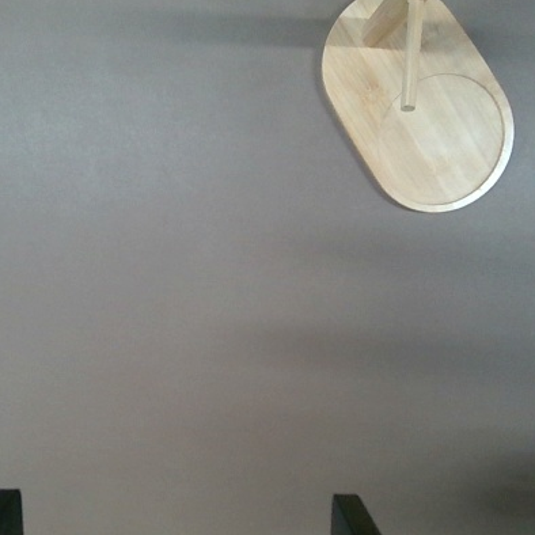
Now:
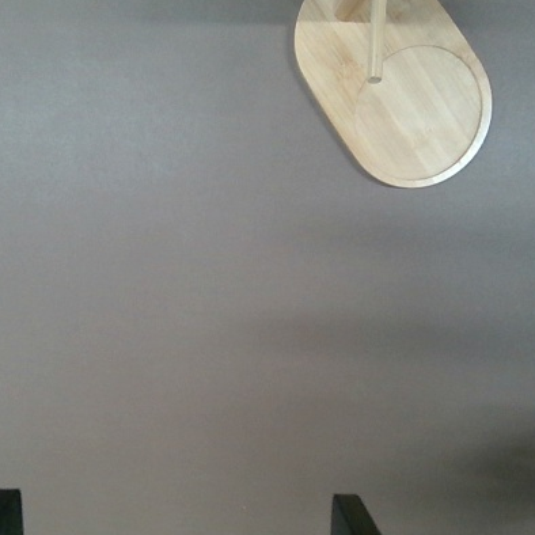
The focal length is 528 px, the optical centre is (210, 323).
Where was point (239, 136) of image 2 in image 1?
[263, 155]
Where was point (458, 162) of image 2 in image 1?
[478, 189]
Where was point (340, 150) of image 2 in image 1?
[362, 172]
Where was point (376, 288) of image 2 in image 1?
[393, 310]
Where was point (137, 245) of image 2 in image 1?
[157, 258]
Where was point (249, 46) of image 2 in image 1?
[276, 68]
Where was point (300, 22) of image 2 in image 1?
[328, 46]
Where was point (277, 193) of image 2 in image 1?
[298, 212]
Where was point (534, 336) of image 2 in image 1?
out of view
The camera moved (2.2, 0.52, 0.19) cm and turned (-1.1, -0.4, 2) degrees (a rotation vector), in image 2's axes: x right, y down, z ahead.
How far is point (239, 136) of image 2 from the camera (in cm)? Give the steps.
Match in image 1: (263, 155)
Lens distortion: small
Corrected for the turn = (263, 155) rotated by (1.1, 0.4, -2) degrees = (261, 142)
Disparity in x = 261 − 239 = 22 px
Pixels from centre = 261 − 210 = 51 px
Depth = (focal length × move right − pixels from centre × move ahead) ÷ disparity = (528 × 2.2 − 51 × 0.19) ÷ 22 = (1161.6 − 9.69) ÷ 22 = 1151.91 ÷ 22 = 52.4 cm
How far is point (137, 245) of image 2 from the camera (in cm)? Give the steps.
Match in image 1: (157, 258)
Lens distortion: small
Corrected for the turn = (157, 258) rotated by (1.1, 0.4, -2) degrees = (158, 250)
Disparity in x = 158 − 137 = 21 px
Pixels from centre = 158 − 210 = -52 px
Depth = (focal length × move right − pixels from centre × move ahead) ÷ disparity = (528 × 2.2 − (-52) × 0.19) ÷ 21 = (1161.6 − (-9.88)) ÷ 21 = 1171.48 ÷ 21 = 55.8 cm
